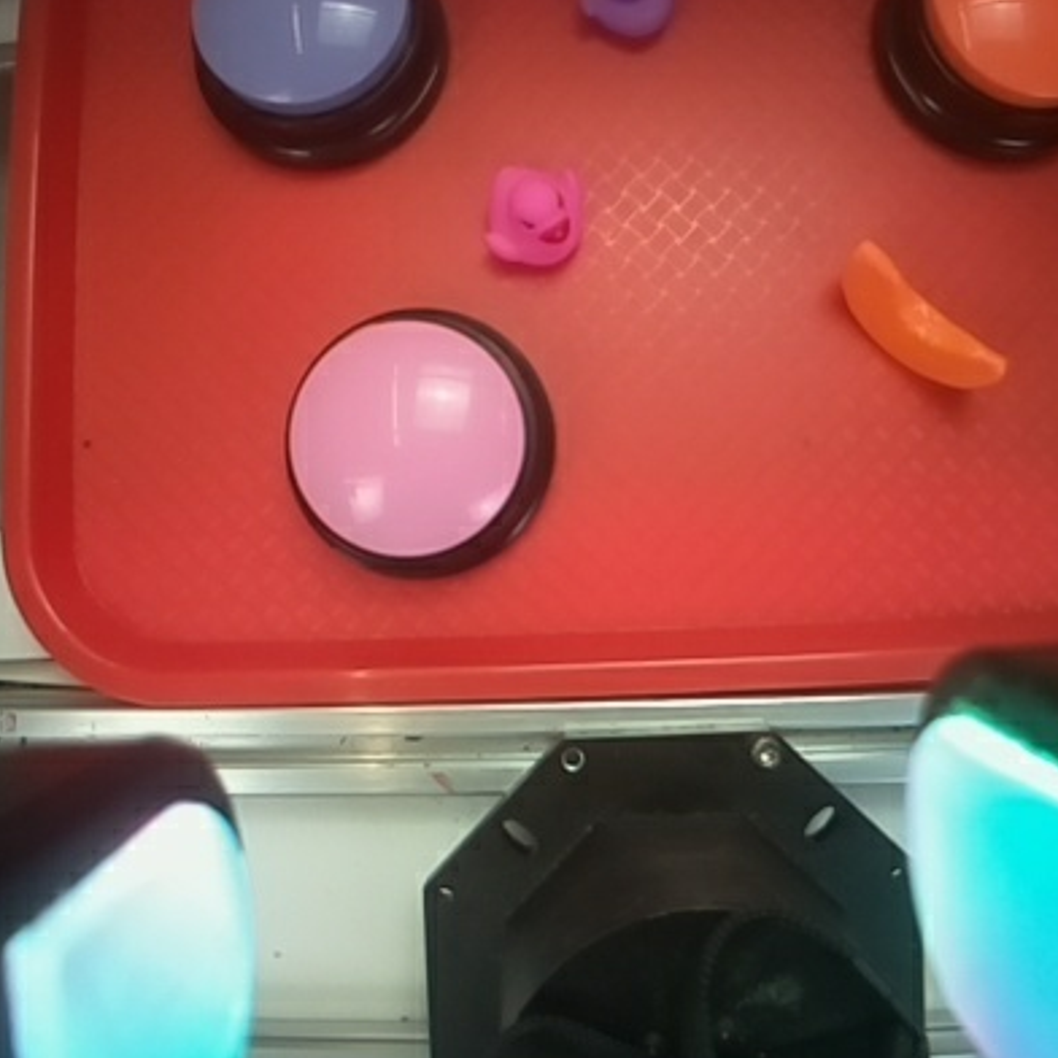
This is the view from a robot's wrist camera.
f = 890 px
[request] Would turning the camera left reduce the error in centring the blue-purple button at x=309, y=17?
[reply] Yes
[request] If the pink duck at x=535, y=217 were used as a stand-in for the size of the orange button at x=1026, y=9, would that underestimate or overestimate the size of the orange button at x=1026, y=9?
[reply] Underestimate
[request] The blue-purple button at x=309, y=17 is smaller than the pink duck at x=535, y=217 in real life: false or true?
[reply] False
[request] To crop away whatever lies beyond the blue-purple button at x=309, y=17, on the side opposite the pink duck at x=535, y=217, which edge of the image would you trim, right or left?
[reply] Left
[request] To set a cup at the far right of the pair in the image, next to which object should it go, the pink duck at x=535, y=217 or the orange button at x=1026, y=9?
[reply] The orange button
